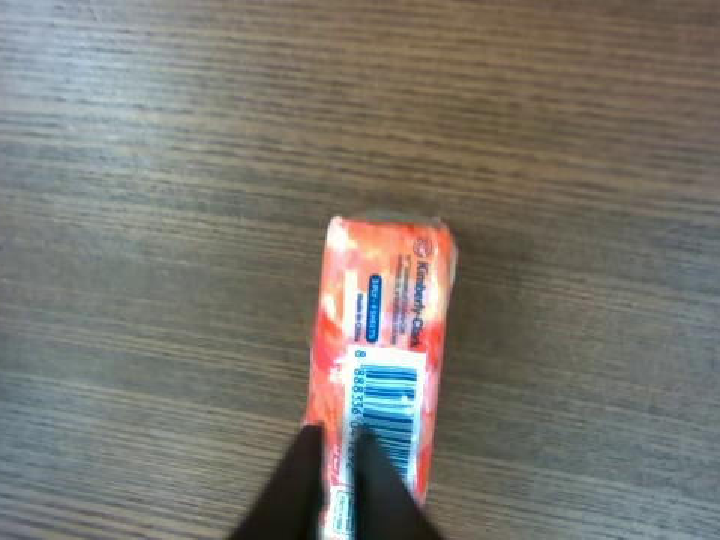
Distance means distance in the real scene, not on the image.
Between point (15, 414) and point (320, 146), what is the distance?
14.6cm

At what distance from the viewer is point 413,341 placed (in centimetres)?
9.8

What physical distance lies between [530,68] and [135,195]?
0.411 feet

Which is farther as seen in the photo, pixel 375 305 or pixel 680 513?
pixel 680 513

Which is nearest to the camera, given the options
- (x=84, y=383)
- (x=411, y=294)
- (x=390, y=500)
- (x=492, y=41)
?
(x=390, y=500)

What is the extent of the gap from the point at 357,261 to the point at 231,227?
0.07 metres

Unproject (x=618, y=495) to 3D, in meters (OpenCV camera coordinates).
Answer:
(0.082, 0.072, 0.157)

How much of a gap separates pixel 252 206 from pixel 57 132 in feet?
0.22

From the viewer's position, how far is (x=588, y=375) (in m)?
0.15

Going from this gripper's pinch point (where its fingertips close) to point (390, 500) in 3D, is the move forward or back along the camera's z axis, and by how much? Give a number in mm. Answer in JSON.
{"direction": "back", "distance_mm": 31}

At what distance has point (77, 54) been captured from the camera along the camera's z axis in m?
0.15

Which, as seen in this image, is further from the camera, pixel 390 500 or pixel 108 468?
pixel 108 468

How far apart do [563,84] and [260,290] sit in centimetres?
10.8

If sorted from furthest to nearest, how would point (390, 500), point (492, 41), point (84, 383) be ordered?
point (84, 383) > point (492, 41) > point (390, 500)

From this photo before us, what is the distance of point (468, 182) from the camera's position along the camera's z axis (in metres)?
0.14

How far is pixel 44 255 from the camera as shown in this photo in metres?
0.16

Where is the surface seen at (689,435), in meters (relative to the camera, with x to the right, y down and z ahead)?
(0.101, 0.051, 0.153)

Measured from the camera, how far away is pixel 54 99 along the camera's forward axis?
150 millimetres

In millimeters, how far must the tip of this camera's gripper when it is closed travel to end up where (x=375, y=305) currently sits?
29

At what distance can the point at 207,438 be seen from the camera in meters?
0.17

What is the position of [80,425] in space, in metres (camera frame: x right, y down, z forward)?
(-0.100, 0.055, 0.168)

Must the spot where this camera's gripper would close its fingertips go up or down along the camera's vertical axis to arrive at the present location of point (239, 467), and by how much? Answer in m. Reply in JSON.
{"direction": "down", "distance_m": 0.033}

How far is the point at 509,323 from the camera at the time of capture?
15.1cm

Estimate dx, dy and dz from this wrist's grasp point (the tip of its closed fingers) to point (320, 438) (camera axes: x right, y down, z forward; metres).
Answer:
(-0.002, -0.005, -0.010)

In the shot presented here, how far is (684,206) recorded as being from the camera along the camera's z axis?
14.2 centimetres

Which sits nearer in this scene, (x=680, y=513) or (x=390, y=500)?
(x=390, y=500)

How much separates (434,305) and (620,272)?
0.259 feet
